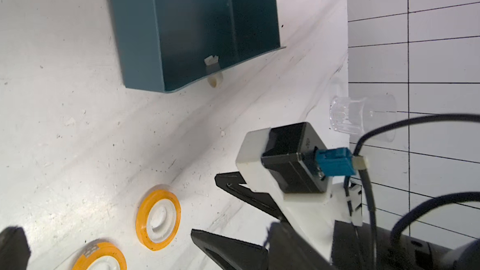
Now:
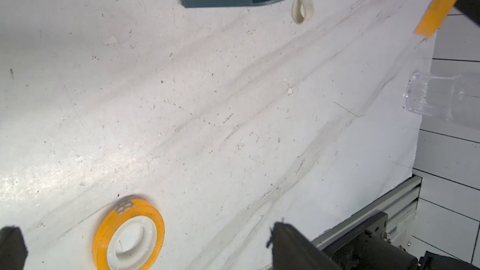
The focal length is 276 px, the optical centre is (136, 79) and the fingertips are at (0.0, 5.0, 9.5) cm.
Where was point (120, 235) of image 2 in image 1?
out of view
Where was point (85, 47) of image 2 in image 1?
[50, 130]
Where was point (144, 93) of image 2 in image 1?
[100, 156]
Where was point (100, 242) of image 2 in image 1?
out of view
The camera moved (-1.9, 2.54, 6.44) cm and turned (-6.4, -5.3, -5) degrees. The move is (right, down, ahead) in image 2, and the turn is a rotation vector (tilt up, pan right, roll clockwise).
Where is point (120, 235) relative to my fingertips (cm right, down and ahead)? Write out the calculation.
In image 1: out of view, so can't triangulate
Depth ≈ 19.6 cm
Right of the camera ≈ -1.1 cm
Down from the camera ≈ 10.4 cm
Offset = (right, down, depth) − fingertips = (-1.1, 10.4, 19.6) − (0.0, 5.0, 9.5) = (-1.1, 5.4, 10.1) cm
Would the fingertips close on that exact spot? no
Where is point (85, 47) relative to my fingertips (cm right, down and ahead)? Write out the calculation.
In image 1: (50, 130)
Lens distortion: small, but non-square pixels can throw off triangulation
Depth ≈ 16.2 cm
Right of the camera ≈ -3.0 cm
Down from the camera ≈ -1.7 cm
Offset = (right, down, depth) − fingertips = (-3.0, -1.7, 16.2) − (0.0, 5.0, 9.5) = (-3.0, -6.7, 6.7) cm
Would the fingertips close on that exact spot? no
